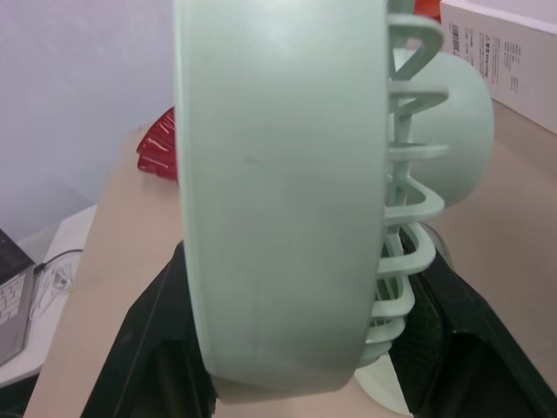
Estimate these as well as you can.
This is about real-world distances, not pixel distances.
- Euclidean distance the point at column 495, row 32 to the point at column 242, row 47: 13.8 in
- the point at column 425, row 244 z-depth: 2.7 in
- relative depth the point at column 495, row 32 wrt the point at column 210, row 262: 9.7 in
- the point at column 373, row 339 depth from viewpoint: 2.5 in
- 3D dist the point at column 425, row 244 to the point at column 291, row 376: 1.4 in
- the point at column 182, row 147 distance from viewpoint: 2.2 in
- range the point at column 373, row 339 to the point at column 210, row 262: 1.3 in
